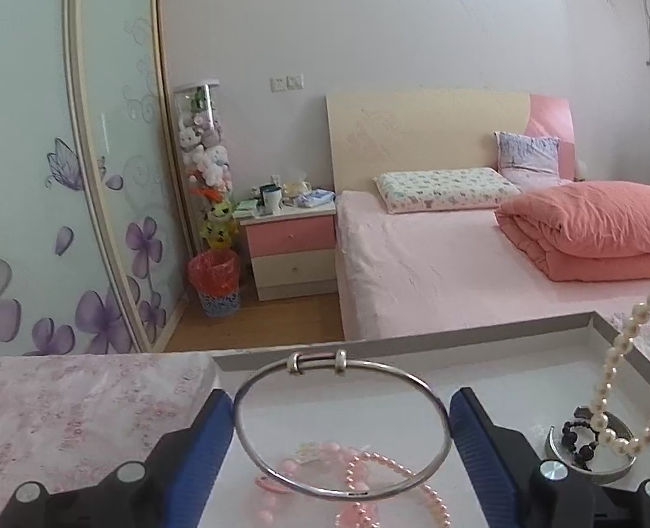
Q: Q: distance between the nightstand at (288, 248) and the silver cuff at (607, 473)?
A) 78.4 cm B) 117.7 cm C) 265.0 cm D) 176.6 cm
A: D
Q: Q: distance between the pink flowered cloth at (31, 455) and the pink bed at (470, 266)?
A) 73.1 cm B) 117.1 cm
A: B
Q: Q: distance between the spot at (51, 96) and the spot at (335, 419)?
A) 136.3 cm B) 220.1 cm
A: A
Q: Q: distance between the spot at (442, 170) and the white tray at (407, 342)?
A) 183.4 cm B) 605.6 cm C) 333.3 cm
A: A
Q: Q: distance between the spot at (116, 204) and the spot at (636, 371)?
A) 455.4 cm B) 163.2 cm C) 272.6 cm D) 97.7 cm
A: B
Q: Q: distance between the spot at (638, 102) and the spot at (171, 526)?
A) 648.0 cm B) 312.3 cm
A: B
